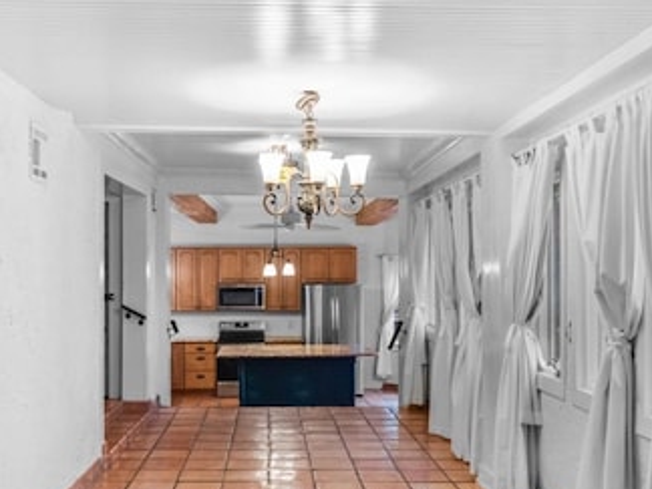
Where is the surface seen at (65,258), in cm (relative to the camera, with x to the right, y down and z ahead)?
(-150, 8, 448)

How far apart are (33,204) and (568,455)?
2.96 metres

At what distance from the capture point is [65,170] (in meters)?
4.50

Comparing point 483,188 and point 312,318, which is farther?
point 312,318

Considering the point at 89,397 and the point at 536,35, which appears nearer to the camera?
the point at 536,35

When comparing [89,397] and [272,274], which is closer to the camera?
[89,397]

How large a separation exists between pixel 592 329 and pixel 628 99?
49.4 inches

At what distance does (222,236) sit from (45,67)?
8.29 meters

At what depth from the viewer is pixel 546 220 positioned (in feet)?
13.6

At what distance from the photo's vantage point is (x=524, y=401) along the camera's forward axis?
4.42 metres

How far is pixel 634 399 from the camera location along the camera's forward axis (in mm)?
3236

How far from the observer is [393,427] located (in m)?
6.95

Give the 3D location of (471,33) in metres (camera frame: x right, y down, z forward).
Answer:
(0.53, -0.77, 2.95)

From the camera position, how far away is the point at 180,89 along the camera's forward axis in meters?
3.75

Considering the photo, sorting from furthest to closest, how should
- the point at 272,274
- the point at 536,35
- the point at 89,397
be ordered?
the point at 272,274 → the point at 89,397 → the point at 536,35

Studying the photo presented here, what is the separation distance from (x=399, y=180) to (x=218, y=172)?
1825 mm

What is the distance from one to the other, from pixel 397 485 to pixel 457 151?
2.42m

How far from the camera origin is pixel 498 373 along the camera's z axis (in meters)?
4.88

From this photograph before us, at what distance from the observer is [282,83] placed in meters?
3.70

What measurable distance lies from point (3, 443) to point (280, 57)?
6.61ft

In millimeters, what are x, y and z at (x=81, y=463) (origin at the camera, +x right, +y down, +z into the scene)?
(-1491, 1337, 4705)

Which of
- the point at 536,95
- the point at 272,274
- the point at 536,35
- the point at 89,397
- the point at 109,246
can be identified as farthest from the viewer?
the point at 272,274

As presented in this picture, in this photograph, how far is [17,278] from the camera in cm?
356
